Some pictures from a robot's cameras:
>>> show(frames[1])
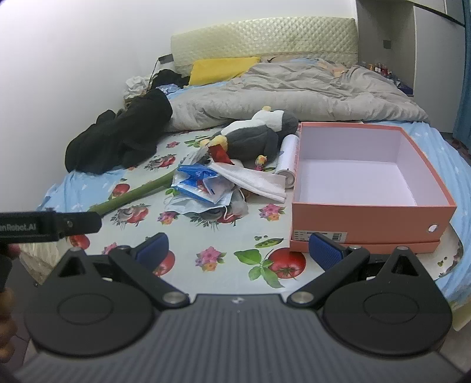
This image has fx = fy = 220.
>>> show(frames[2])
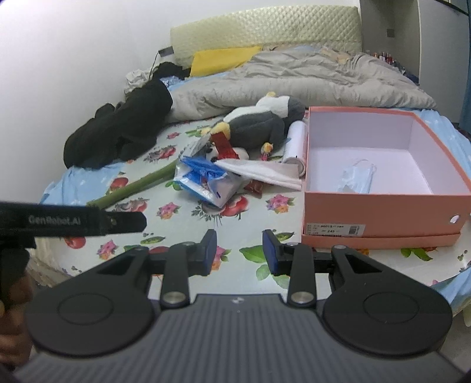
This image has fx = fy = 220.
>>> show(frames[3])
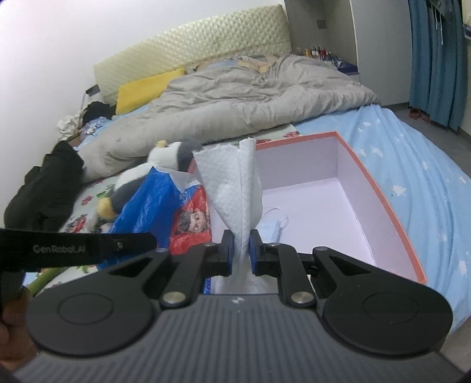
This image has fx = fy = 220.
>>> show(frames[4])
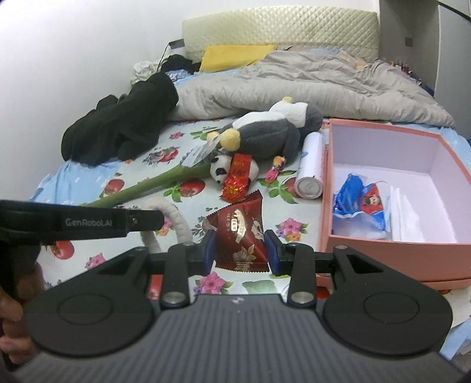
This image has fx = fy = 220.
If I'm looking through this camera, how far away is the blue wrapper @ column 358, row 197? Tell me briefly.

Roughly 35.5 centimetres from the viewpoint.

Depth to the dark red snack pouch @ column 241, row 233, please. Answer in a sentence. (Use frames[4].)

It's roughly 13.6 centimetres from the lens.

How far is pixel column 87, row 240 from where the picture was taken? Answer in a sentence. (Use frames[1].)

I'd estimate 46.0 centimetres.

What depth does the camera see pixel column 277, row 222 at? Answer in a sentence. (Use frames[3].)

That's 41.5 centimetres.

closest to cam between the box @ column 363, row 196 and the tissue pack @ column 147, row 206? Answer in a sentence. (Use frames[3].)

The nearer one is the tissue pack.

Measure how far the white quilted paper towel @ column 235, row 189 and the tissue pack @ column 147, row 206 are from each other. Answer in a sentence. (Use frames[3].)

It comes to 10.7 centimetres.

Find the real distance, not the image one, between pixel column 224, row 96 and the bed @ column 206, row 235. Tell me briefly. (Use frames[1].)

Best guess: 73.6 centimetres.

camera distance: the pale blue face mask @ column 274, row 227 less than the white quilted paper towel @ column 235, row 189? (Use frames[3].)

no

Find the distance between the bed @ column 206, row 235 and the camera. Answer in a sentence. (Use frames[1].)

I'd estimate 45.7 centimetres.

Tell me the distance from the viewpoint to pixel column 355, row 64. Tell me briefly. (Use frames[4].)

100.2 centimetres.

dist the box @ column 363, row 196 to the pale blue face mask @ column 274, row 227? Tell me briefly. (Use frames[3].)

Close to 17.5 centimetres.

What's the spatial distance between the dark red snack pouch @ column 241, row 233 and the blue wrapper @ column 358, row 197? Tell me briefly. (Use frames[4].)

Around 30.6 centimetres.

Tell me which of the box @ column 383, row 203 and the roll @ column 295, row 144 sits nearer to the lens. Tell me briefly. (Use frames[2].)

The box, by the look of it.

